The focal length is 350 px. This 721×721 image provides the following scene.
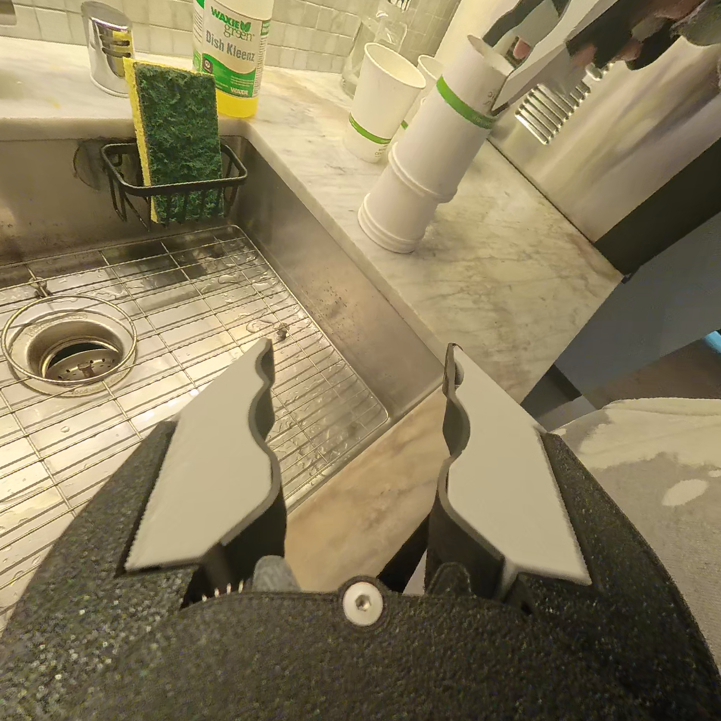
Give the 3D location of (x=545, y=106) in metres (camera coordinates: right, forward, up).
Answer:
(0.367, 0.724, 0.504)

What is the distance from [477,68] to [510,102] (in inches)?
1.58

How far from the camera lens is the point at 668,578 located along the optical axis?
0.058 m

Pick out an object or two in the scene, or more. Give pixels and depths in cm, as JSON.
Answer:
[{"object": "sink", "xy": [348, 307], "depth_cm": 48.9}]

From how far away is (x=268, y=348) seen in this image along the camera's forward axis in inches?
5.01

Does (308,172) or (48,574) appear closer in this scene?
(48,574)

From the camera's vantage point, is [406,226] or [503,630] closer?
[503,630]

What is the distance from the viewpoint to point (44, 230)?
410mm

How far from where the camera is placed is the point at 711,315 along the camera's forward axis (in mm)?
1411

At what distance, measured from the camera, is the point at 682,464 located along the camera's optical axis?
0.588ft

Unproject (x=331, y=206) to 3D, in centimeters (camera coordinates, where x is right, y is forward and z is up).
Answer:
(-3.7, 44.8, 19.2)

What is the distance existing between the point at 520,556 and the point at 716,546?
146mm

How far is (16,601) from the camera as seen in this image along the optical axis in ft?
0.910

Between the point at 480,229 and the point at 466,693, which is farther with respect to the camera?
the point at 480,229

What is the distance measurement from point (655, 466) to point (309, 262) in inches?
17.40

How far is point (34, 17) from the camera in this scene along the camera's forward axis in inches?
14.53

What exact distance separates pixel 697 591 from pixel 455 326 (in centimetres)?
32.4

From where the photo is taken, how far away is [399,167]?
39.4 centimetres
